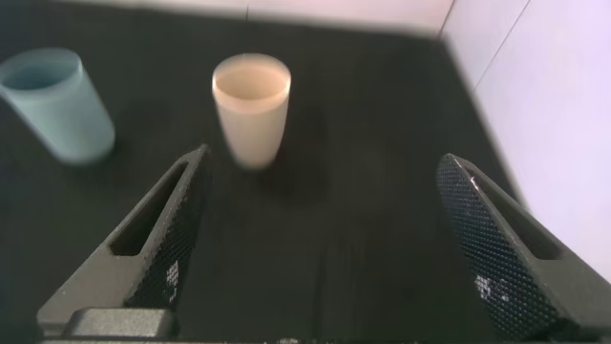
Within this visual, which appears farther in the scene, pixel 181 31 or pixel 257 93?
pixel 181 31

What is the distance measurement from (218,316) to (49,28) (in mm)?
593

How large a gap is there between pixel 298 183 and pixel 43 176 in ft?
0.951

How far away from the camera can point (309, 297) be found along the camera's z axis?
290mm

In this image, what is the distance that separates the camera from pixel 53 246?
29.9cm

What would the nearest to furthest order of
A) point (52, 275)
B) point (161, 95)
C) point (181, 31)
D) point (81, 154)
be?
point (52, 275) < point (81, 154) < point (161, 95) < point (181, 31)

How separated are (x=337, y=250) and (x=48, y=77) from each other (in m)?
0.353

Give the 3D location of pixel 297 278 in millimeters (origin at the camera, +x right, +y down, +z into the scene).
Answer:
(-6, 100, 301)

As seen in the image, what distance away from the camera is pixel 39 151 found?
0.368 meters

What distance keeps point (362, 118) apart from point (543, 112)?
217 millimetres

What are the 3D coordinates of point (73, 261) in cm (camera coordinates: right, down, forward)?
(-21.8, 8.2, 29.2)

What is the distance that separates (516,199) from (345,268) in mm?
247

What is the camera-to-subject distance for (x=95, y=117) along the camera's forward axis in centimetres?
33.9

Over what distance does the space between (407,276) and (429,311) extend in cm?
3.6

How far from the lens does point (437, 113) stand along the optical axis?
0.470 metres

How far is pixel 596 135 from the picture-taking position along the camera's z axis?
30.1cm

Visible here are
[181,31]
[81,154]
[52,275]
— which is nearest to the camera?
[52,275]

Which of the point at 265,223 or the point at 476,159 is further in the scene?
the point at 476,159

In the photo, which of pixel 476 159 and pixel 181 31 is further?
pixel 181 31

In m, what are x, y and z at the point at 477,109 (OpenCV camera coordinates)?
(0.274, -0.103, 0.483)

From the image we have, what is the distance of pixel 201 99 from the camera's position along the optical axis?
1.459ft

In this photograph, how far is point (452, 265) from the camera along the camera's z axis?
0.320 meters

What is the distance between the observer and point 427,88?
50.6cm
